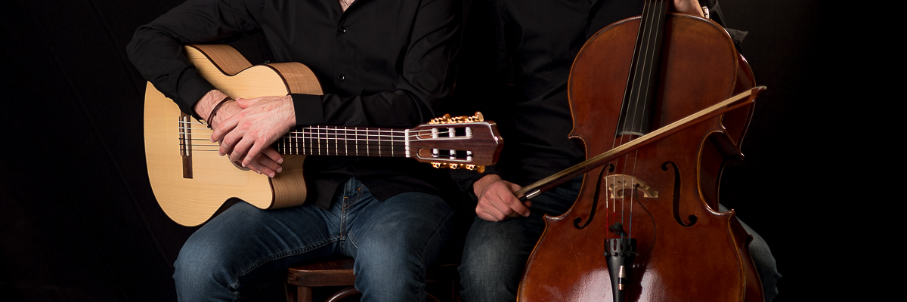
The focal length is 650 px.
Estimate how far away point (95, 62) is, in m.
2.314
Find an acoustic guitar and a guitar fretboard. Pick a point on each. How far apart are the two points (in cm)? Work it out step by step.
Acoustic guitar: at (223, 179), depth ≈ 173.4 cm
Guitar fretboard: at (345, 140), depth ≈ 156.5 cm
Gap in the image plane ≈ 37.0 cm
Depth gap = 173.4 − 156.5 = 16.9 cm
Straight-line distance = √(gap in the image plane² + depth gap²) = √(37.0² + 16.9²) = 40.7 cm
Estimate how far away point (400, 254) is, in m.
1.443
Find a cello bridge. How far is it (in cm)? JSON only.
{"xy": [627, 183], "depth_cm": 126.9}
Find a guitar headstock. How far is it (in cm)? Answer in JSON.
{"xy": [457, 143], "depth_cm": 142.4}
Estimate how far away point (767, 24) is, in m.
2.239
